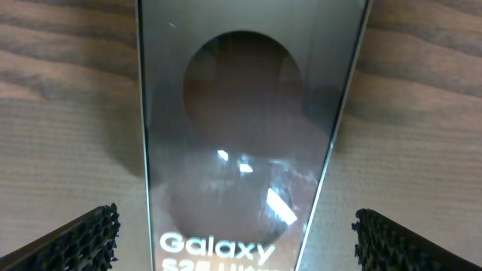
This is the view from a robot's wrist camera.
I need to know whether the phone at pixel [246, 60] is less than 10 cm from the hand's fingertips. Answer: Yes.
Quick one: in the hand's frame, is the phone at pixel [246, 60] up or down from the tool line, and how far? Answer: 5.8 cm up.
